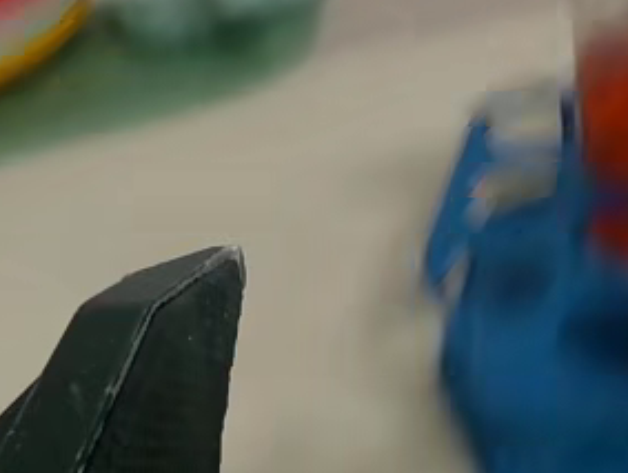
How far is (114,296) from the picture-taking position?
0.275ft

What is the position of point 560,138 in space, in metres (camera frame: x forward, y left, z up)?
(0.247, -0.071, 0.028)

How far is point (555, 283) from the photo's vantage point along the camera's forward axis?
8.23 inches

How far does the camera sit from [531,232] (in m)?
0.225

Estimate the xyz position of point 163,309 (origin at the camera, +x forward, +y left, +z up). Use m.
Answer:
(0.080, 0.013, -0.006)

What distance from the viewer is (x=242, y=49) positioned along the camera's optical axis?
463mm

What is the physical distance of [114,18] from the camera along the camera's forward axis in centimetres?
49.2

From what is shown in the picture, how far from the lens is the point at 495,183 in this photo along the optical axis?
24.5cm

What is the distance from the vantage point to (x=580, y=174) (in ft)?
0.776

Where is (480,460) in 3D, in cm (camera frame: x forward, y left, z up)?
(21.6, -4.1, -5.5)

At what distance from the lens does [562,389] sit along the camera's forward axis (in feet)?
0.634

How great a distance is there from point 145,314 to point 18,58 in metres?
0.422

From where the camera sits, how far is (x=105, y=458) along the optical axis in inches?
2.64
